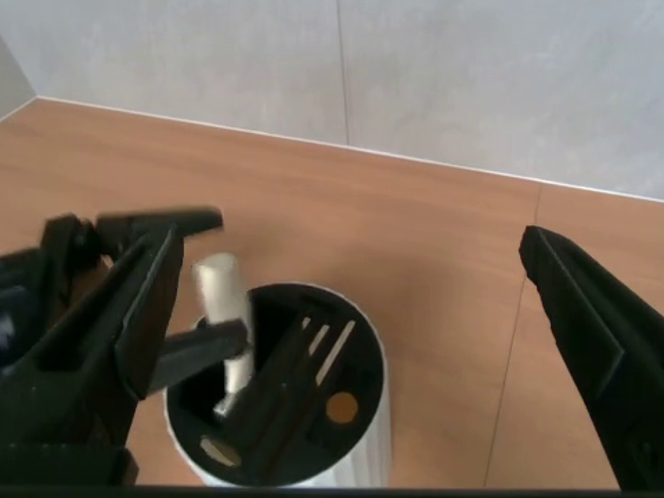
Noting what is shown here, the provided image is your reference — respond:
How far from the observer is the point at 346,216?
710 millimetres

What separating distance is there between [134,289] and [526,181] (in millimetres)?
688

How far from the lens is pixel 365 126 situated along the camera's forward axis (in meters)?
0.745

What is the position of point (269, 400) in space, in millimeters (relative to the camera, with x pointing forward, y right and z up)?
(289, -41, -97)

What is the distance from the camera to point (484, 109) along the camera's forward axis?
63.5cm

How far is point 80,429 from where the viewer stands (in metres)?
0.070

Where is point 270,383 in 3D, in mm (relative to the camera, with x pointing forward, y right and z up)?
(297, -41, -89)

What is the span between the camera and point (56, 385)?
0.070 m

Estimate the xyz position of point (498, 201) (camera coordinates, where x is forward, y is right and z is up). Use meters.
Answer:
(0.683, 0.250, 0.072)

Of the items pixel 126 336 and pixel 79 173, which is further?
pixel 79 173

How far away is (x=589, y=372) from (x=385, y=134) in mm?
682

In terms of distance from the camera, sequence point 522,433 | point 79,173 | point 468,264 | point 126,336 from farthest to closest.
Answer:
point 79,173 → point 468,264 → point 522,433 → point 126,336

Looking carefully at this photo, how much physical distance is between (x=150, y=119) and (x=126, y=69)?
0.357ft

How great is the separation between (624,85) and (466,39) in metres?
0.194

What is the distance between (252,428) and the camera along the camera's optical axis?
0.916 ft

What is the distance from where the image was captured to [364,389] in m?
0.292

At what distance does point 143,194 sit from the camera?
2.658ft

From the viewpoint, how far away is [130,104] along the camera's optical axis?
0.952 meters

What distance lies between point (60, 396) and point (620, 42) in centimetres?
62.9

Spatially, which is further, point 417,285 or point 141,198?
point 141,198

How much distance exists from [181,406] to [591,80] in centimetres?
57.6

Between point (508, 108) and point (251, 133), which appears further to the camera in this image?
point (251, 133)

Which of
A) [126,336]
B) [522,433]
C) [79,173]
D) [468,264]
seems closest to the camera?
[126,336]
